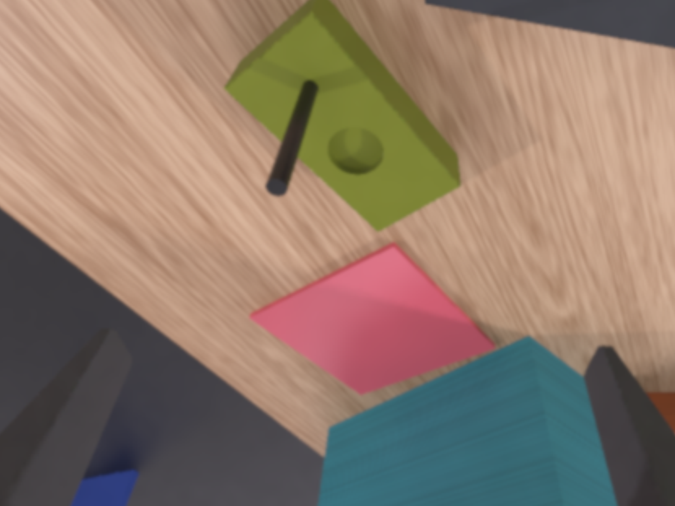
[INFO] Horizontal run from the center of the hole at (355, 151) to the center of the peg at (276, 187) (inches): 1.0
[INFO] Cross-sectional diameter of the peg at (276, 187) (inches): 0.2
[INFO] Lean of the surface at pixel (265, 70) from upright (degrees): 90
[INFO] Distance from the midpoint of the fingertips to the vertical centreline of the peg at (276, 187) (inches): 1.3
